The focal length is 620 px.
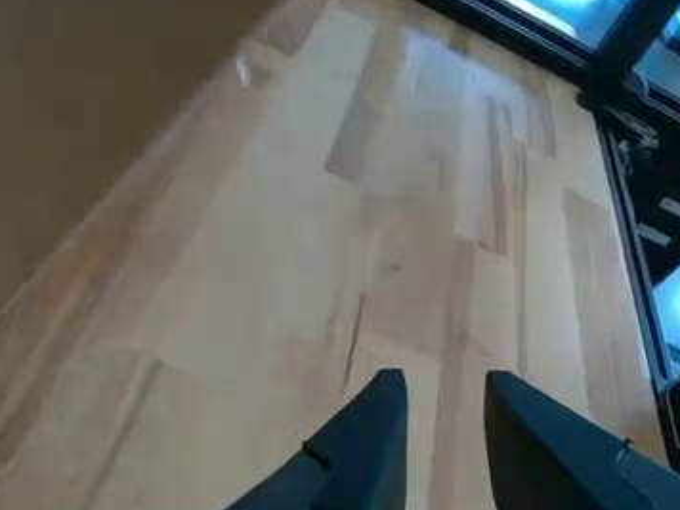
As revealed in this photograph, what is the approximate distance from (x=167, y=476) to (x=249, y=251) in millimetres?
120

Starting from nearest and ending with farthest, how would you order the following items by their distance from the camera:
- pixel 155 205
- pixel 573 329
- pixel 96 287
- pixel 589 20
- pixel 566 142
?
pixel 96 287 < pixel 155 205 < pixel 573 329 < pixel 566 142 < pixel 589 20

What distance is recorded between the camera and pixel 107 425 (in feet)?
0.727

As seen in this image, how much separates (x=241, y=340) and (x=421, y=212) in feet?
0.526

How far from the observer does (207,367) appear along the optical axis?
0.827 feet

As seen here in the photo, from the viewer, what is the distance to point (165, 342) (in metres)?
0.253

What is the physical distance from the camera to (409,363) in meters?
0.293

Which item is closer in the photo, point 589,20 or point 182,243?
point 182,243

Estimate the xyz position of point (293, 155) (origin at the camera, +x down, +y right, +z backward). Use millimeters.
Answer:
(-58, -27, -373)

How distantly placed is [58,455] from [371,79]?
353 millimetres

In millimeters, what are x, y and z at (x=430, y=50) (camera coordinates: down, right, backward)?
(-181, 82, -556)

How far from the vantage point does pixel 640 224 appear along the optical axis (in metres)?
0.706

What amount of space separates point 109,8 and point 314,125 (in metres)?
0.240

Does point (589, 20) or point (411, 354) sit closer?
point (411, 354)

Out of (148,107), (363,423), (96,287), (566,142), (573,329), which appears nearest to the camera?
(363,423)

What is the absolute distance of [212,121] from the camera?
36.7 centimetres

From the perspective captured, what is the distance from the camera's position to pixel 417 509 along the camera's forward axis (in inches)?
9.45

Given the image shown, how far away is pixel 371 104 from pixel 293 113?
0.073 meters

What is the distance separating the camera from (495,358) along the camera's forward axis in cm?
31.7

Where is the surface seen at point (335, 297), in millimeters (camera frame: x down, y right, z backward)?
(21, -2, -306)

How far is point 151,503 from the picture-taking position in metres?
0.207

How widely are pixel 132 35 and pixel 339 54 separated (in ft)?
1.084
